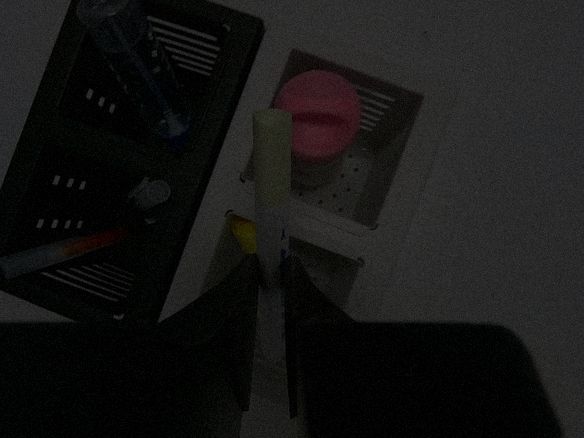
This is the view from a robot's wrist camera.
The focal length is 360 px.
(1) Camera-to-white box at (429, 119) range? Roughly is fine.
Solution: 7 inches
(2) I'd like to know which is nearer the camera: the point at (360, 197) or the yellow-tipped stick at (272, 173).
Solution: the yellow-tipped stick at (272, 173)
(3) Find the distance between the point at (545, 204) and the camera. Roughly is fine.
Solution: 12 inches
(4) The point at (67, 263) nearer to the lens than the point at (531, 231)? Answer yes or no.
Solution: yes
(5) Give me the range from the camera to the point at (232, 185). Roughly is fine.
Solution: 7 inches
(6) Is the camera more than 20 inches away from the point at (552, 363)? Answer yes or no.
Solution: no
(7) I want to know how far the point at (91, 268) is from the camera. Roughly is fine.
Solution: 10 inches
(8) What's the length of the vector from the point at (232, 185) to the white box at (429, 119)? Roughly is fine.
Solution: 4 inches
